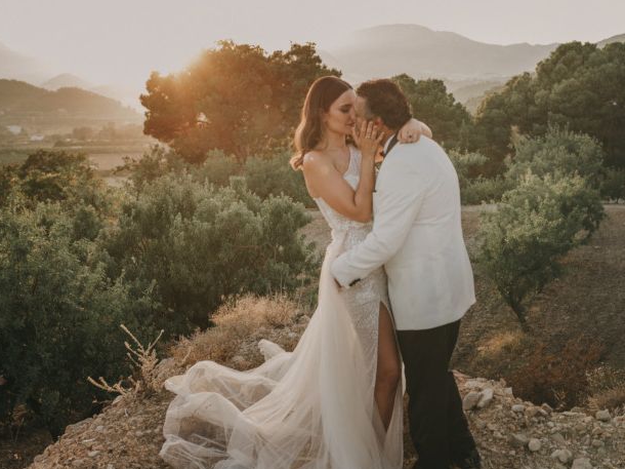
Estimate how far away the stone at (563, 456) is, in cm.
408.2
